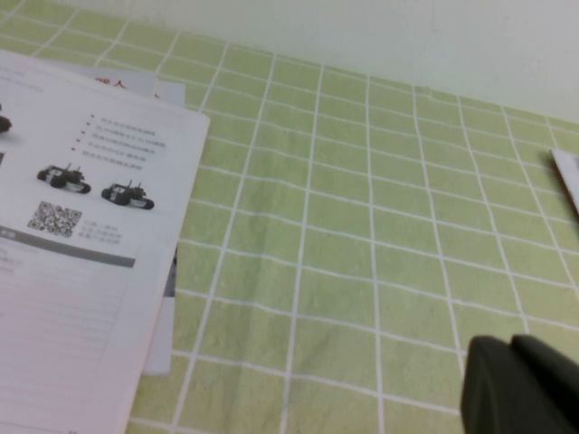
**Question:** What is the distance between the camera and the spot at column 56, row 392?
[1] 0.129 m
[2] 0.241 m
**Answer:** [2]

**Question:** Along the viewing direction, how far away is the page at column 81, row 235?
[1] 1.251 m
[2] 2.519 m
[3] 0.622 m
[4] 0.309 m
**Answer:** [4]

**Question:** How far does the spot at column 443, row 31 lie from the point of view of this shot?
[1] 0.529 m
[2] 0.123 m
[3] 0.255 m
[4] 0.059 m
**Answer:** [1]

**Question:** Can you tell me whether the spot at column 430, row 313 or the spot at column 495, row 54 is closer to the camera?
[1] the spot at column 430, row 313
[2] the spot at column 495, row 54
**Answer:** [1]

**Question:** For the spot at column 398, row 85 and the spot at column 149, row 174, whose distance to the camera is larger?
[1] the spot at column 398, row 85
[2] the spot at column 149, row 174
**Answer:** [1]

**Question:** Give me the range from the camera to the spot at column 123, row 353.
[1] 0.263 m
[2] 0.507 m
**Answer:** [1]

**Question:** Could you work out the distance between the spot at column 123, row 353 and the spot at column 149, row 174?
[1] 0.140 m
[2] 0.075 m
**Answer:** [1]

